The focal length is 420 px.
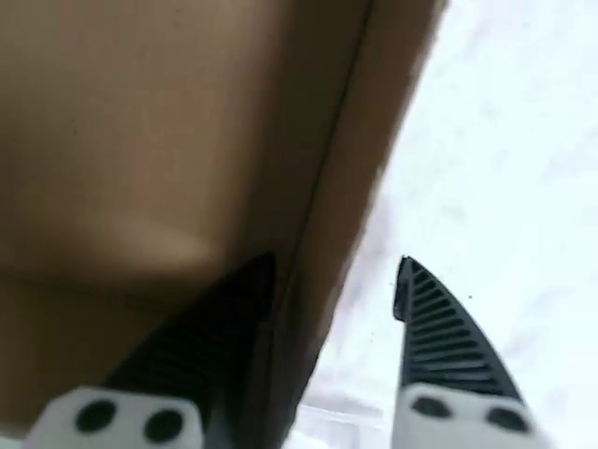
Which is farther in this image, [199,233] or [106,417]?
[199,233]

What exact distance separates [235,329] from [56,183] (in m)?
0.068

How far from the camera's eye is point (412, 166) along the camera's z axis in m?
0.117

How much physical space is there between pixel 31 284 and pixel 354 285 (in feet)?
0.329

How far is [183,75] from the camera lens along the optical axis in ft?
0.357

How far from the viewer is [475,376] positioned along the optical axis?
85 millimetres

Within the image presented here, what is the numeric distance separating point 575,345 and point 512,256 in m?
0.040

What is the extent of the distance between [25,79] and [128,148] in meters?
0.030

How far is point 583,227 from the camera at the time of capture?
0.122 metres

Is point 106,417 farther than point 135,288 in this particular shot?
No

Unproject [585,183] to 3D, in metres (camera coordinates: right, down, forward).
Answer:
(0.077, -0.011, 0.118)

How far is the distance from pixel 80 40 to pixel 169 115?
0.090 feet

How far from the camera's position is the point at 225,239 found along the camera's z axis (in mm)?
125

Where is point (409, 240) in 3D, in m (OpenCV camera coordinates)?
(0.030, 0.005, 0.125)

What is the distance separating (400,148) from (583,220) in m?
0.058

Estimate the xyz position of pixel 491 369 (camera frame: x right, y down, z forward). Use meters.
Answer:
(0.038, 0.029, 0.087)

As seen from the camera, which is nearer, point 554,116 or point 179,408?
point 179,408

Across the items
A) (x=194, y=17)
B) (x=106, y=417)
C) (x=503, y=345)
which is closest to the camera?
(x=106, y=417)

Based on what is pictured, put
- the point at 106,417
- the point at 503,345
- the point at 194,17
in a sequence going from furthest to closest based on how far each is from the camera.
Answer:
the point at 503,345 > the point at 194,17 > the point at 106,417

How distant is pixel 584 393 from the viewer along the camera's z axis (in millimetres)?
143

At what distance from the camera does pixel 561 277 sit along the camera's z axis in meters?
0.128

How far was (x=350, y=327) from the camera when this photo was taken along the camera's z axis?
5.36 inches

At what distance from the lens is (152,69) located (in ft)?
0.356
